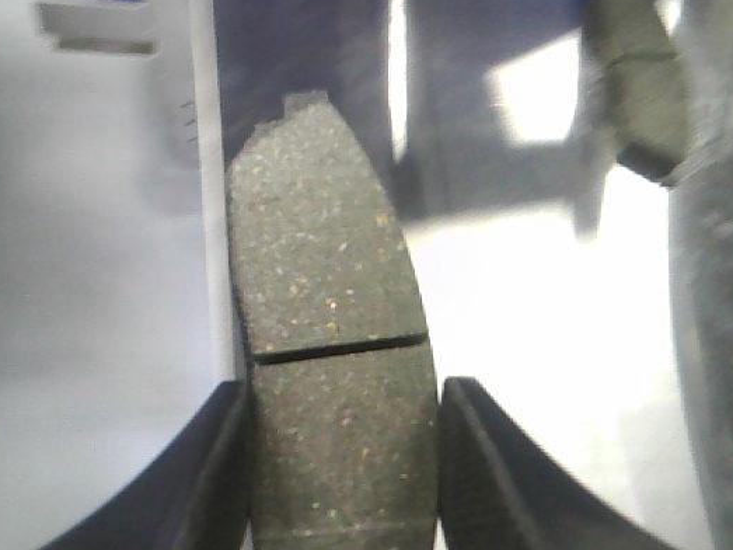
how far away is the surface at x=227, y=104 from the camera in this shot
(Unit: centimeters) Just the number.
29.5

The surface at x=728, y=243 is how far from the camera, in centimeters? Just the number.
29.7

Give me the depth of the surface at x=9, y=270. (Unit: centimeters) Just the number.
100.3

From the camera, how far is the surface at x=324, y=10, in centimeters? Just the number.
31.5

